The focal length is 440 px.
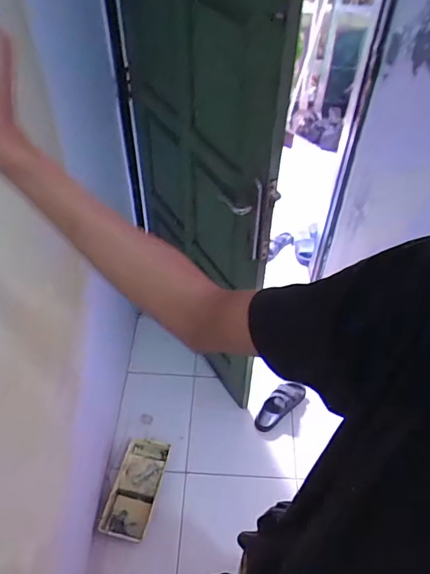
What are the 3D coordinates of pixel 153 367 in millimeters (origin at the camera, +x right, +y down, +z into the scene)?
(-259, 338, 1836)

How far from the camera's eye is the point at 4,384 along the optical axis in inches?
35.74

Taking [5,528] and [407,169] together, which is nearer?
[5,528]

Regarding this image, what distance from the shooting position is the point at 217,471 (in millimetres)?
1611

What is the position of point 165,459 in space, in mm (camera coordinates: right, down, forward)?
(-182, 628, 1598)

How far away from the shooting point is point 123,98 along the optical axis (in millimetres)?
1503

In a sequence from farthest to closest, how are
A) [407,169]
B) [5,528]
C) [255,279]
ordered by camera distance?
[407,169]
[255,279]
[5,528]

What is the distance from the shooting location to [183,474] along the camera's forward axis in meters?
1.59

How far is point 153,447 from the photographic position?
1606 mm

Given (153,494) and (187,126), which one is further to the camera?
(153,494)

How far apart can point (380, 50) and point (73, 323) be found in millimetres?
1249

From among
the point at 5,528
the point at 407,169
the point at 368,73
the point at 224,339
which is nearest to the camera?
the point at 224,339

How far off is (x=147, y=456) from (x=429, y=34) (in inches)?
66.77

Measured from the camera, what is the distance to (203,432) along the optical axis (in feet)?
5.60

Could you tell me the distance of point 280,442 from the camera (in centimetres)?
170.4

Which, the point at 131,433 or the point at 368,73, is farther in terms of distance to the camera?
the point at 131,433

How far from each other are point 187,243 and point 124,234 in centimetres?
125.8

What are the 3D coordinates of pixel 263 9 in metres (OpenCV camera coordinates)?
(0.080, -0.456, 0.723)

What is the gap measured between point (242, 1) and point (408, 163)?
124.5cm

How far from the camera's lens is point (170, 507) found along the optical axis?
1526 mm

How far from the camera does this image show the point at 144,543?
4.741 ft

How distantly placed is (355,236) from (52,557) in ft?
5.50

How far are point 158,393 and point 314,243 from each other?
3.713 feet
